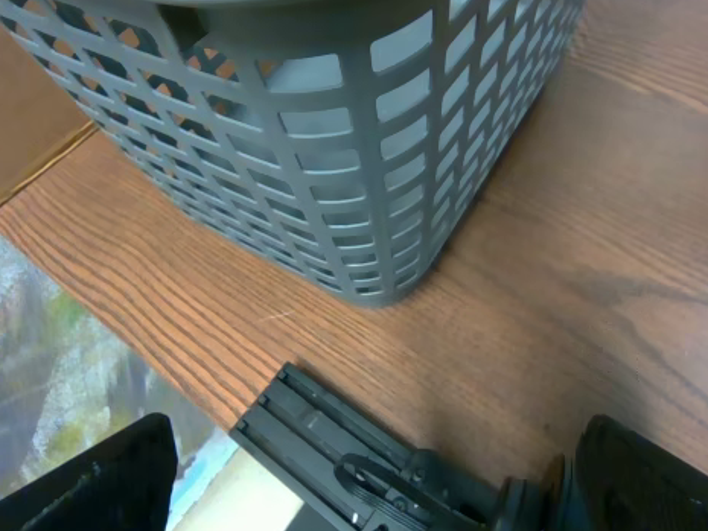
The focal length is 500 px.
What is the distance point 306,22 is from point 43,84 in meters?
0.451

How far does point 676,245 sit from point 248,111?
0.332 meters

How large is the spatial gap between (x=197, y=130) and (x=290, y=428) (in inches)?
7.75

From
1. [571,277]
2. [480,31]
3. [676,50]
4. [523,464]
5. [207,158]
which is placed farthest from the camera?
[676,50]

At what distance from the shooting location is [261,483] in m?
0.317

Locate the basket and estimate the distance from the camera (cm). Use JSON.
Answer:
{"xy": [337, 130], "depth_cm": 18.7}

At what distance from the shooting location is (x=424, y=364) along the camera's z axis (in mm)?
344

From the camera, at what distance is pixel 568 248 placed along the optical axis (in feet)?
1.220

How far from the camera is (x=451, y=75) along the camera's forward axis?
19.3cm

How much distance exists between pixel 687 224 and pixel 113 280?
0.465m

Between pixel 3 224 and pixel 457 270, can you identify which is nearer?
pixel 457 270

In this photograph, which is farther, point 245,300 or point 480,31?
point 245,300

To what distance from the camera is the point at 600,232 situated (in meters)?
0.375

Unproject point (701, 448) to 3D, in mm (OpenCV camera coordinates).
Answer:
(211, 111, 289)

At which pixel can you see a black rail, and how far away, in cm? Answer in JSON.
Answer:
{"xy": [384, 464], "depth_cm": 29.9}

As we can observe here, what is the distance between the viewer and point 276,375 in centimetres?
35.7

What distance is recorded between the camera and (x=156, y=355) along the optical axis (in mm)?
382

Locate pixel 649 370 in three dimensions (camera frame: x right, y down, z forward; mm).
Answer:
(195, 70, 318)

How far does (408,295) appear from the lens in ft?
1.219
